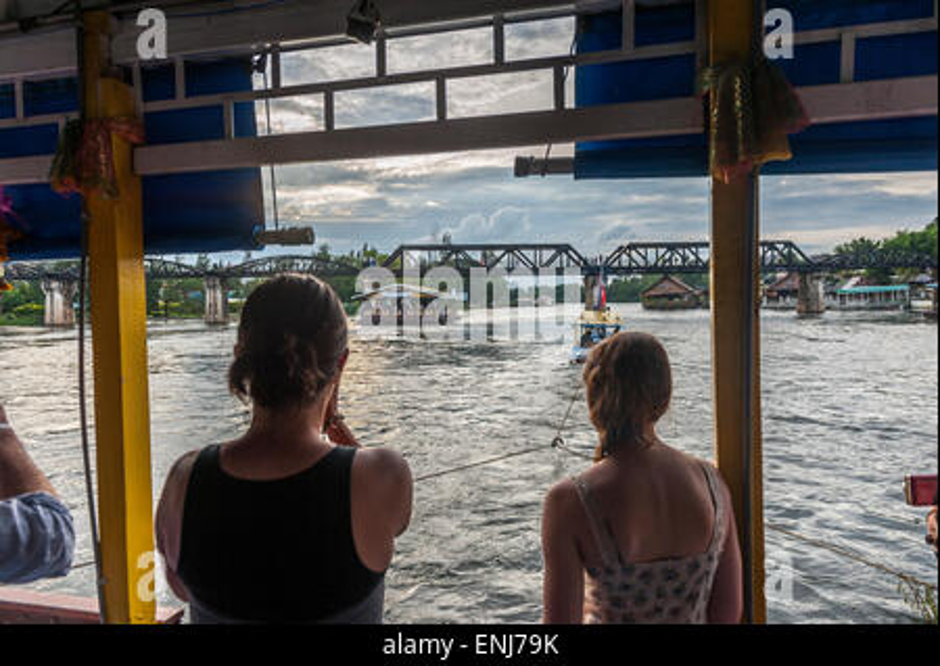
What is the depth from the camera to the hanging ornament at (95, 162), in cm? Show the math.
Opposite edges: (58, 140), (142, 140)
Physical size parallel to the image plane ~ 29.7 cm
Size in pixels = 142 - 58 = 84 px
Focal length ~ 600 px
Depth = focal length * physical size / size in pixels = 600 * 29.7 / 84 = 212.1 cm
